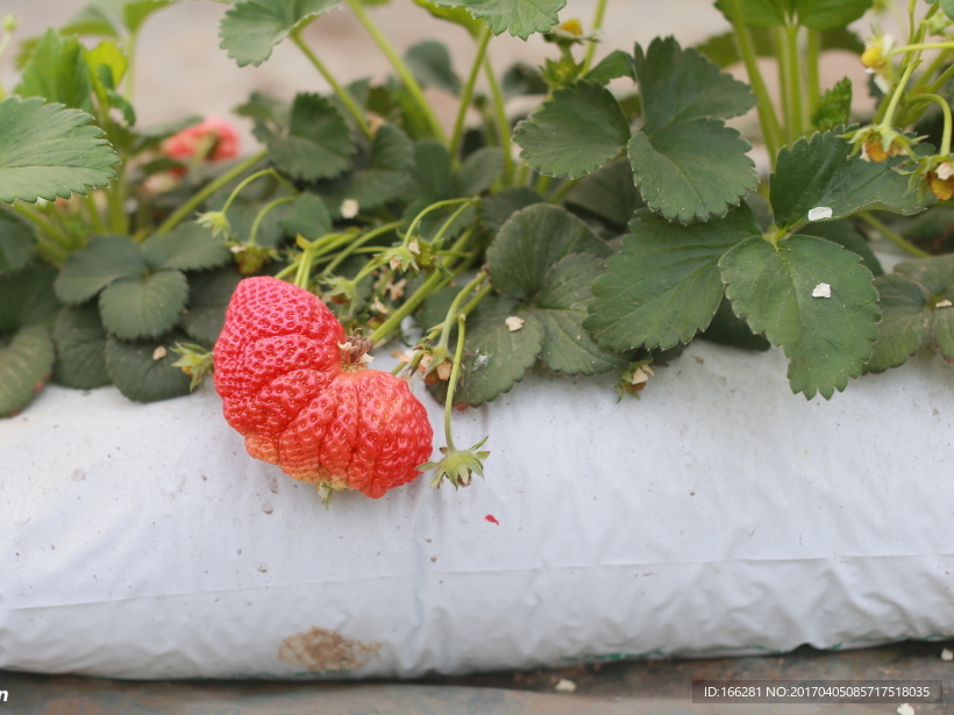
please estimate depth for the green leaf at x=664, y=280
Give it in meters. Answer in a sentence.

The camera sees the green leaf at x=664, y=280 at a depth of 0.276 m.

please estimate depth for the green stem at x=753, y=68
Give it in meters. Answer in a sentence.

The camera sees the green stem at x=753, y=68 at a depth of 0.333 m.

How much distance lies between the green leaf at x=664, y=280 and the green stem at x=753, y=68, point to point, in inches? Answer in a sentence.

Measured point to point, the green leaf at x=664, y=280 and the green stem at x=753, y=68 are 3.8 in apart.

